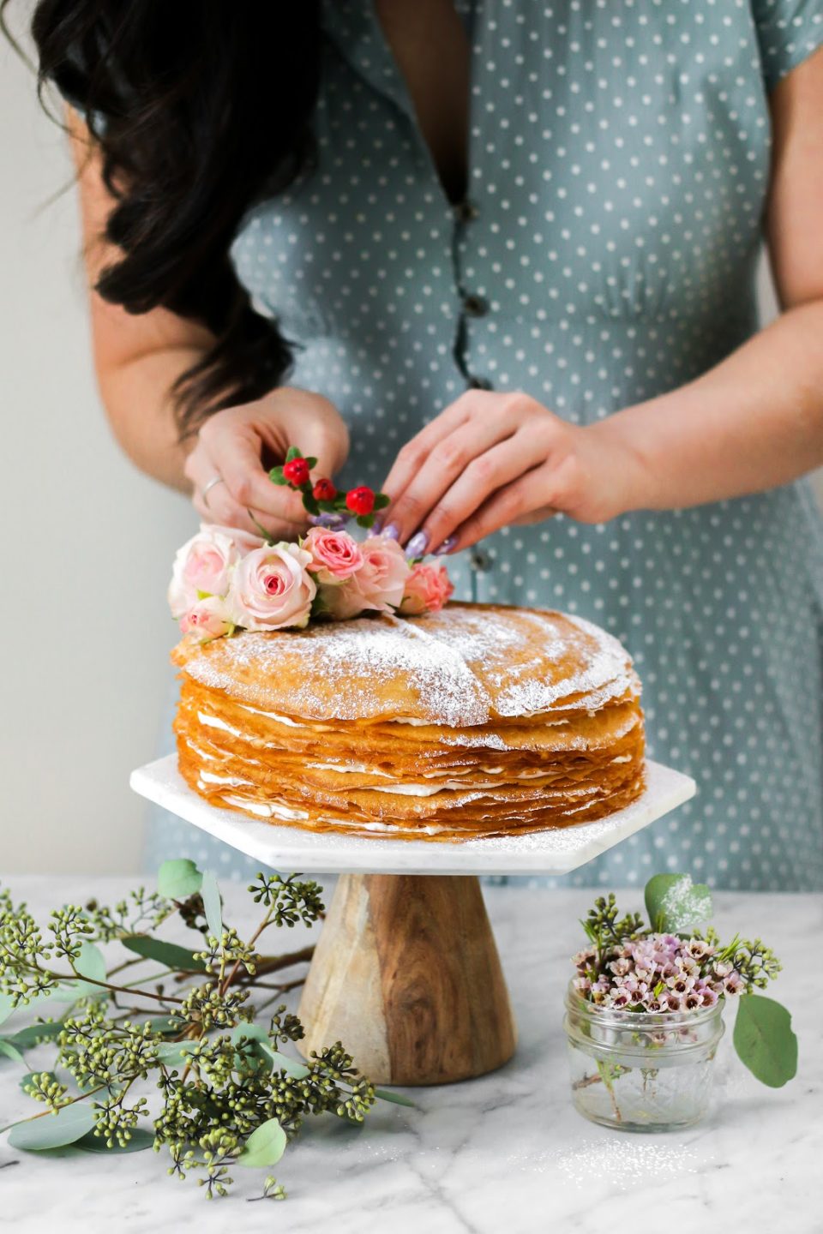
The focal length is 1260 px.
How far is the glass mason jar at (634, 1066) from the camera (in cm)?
71.7
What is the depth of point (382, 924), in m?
0.80
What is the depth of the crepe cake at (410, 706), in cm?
73.8
